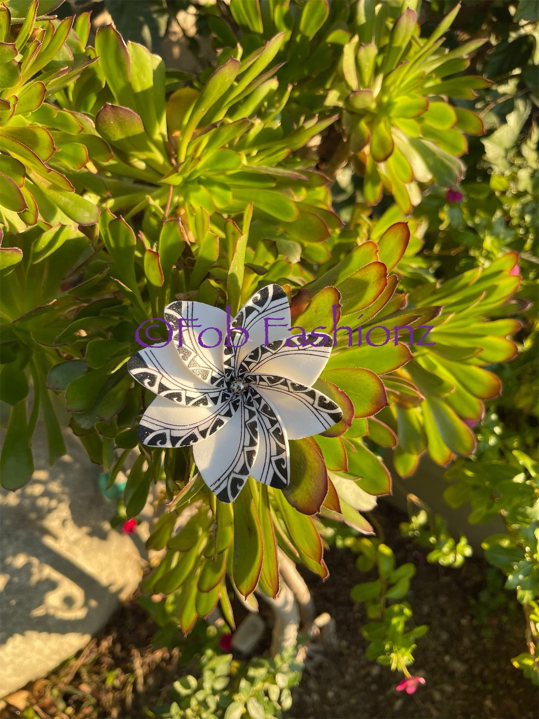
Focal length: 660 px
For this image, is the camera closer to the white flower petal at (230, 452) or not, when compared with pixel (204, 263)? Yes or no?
yes
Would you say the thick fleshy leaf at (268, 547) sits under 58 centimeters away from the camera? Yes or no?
yes
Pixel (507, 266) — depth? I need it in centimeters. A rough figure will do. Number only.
46
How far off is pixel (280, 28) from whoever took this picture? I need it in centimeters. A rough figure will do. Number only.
45
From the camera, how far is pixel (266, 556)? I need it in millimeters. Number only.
359
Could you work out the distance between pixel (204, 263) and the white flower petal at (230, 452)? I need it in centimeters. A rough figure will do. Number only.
11
